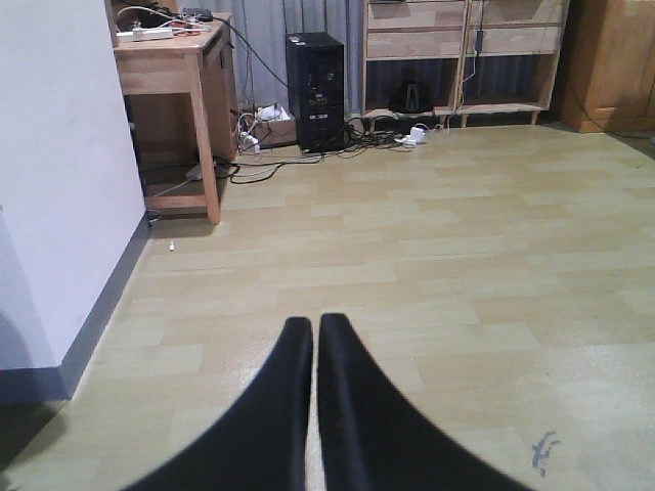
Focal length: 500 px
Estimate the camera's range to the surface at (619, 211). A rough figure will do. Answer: 216 cm
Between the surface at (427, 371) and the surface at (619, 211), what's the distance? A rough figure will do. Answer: 135 cm
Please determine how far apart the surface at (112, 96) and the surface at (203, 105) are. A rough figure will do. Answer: 34 cm
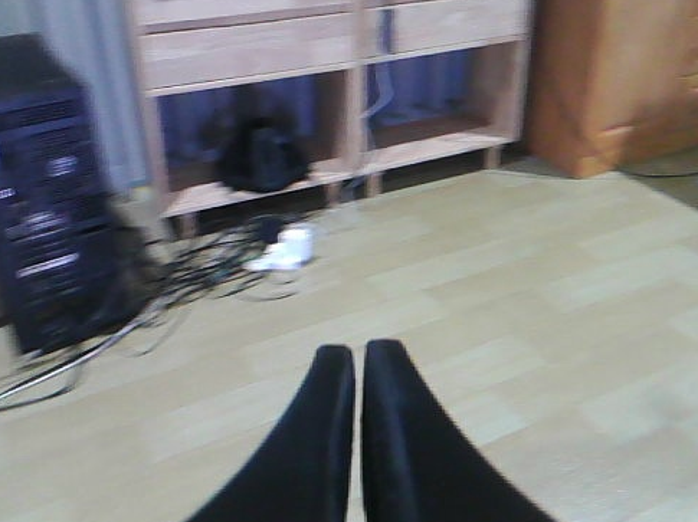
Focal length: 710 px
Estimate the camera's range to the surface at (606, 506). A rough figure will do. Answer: 121 cm
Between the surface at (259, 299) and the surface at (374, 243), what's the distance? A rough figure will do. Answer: 39 cm
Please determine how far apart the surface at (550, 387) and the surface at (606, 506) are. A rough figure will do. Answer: 29 cm
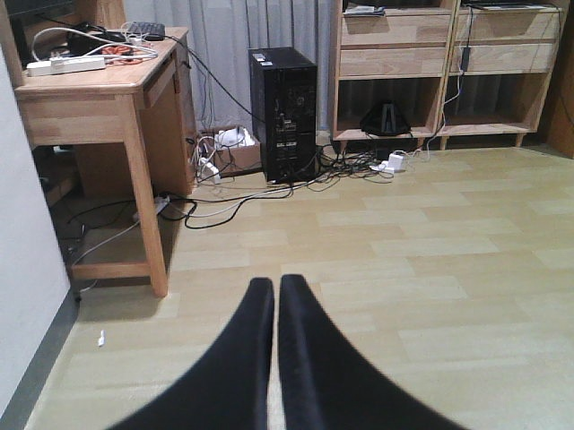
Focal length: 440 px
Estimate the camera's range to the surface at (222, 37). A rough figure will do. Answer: 254 cm
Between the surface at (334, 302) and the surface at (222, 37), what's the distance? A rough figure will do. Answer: 173 cm
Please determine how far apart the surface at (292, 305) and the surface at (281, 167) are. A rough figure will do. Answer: 215 cm
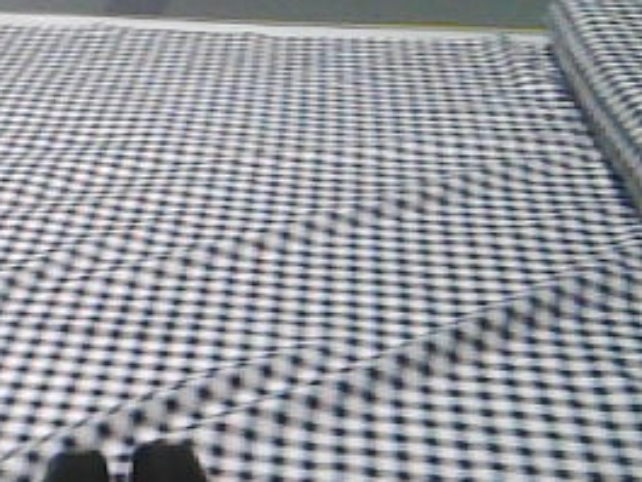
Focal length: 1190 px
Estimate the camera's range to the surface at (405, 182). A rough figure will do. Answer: 121 cm
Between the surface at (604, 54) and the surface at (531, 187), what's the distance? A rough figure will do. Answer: 24 cm
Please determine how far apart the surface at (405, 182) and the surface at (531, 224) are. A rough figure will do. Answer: 13 cm
